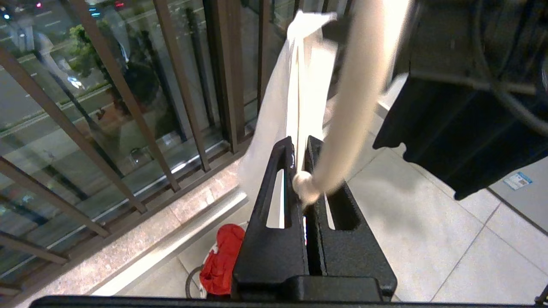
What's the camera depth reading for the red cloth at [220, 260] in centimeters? Approx. 86cm
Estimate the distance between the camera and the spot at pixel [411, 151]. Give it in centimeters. Approx. 86cm
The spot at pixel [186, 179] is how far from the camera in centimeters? Approx. 106cm
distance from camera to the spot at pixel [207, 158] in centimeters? Approx. 103cm
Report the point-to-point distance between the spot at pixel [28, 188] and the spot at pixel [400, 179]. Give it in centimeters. Approx. 145cm
